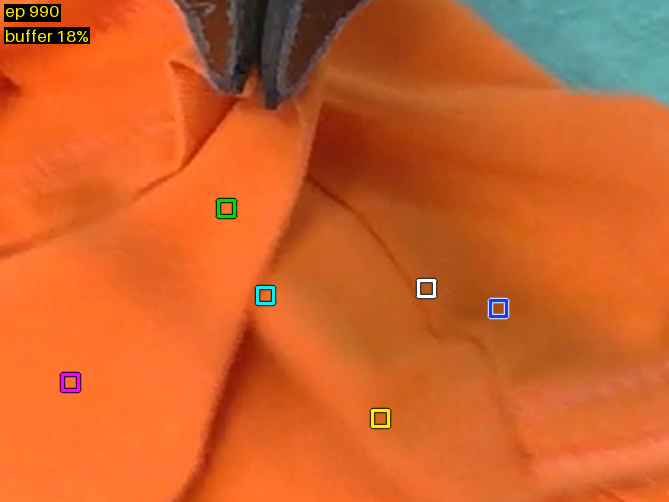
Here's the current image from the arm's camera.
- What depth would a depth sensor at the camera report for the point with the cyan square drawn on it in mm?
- 166 mm
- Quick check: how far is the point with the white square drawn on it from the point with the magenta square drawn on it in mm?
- 62 mm
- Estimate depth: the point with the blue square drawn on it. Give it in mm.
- 165 mm
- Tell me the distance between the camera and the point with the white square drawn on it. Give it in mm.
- 168 mm
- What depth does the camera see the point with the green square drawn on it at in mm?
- 168 mm
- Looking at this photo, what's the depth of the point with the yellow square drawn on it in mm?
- 157 mm
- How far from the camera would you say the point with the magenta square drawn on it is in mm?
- 170 mm
